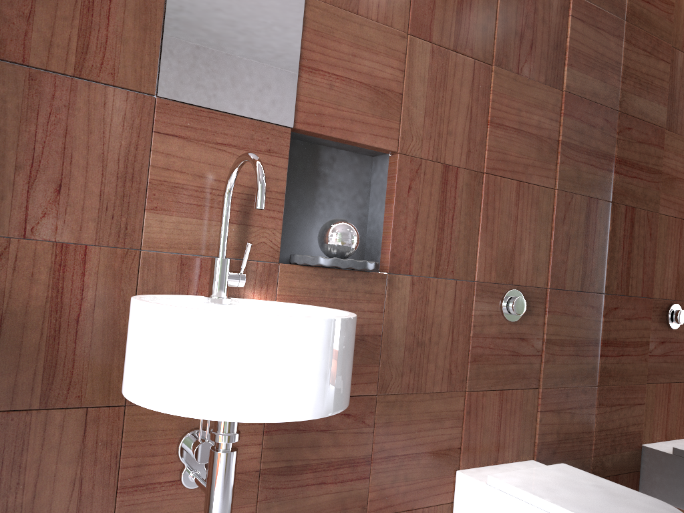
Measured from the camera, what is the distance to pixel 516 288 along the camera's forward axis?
71.2 inches

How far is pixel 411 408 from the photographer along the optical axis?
1603 mm

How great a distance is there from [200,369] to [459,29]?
4.06 ft

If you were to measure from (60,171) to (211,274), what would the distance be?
348 mm

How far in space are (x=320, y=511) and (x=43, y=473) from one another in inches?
25.5

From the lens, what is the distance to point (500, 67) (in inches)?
68.9

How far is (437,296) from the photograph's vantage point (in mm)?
1642

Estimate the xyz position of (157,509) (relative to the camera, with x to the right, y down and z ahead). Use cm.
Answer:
(-39, 53, 124)

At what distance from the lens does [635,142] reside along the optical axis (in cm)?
199

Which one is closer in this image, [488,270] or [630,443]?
[488,270]

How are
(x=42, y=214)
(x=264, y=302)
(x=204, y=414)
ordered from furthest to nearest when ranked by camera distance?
1. (x=264, y=302)
2. (x=42, y=214)
3. (x=204, y=414)

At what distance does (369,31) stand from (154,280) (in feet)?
2.68

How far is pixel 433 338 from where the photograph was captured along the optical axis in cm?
164

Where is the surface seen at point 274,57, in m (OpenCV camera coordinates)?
(-0.15, -0.46, 1.36)

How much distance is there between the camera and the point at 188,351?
3.00 ft

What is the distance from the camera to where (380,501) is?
61.2 inches

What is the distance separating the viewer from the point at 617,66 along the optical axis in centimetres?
204

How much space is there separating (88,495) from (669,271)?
1.73 meters

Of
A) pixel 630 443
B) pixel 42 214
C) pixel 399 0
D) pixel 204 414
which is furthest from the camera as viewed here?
pixel 630 443

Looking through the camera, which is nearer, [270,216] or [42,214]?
[42,214]

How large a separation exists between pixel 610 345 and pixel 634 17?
3.71ft

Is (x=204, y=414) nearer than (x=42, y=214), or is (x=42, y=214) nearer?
(x=204, y=414)

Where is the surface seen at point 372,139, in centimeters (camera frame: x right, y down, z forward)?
(8, -30, 151)
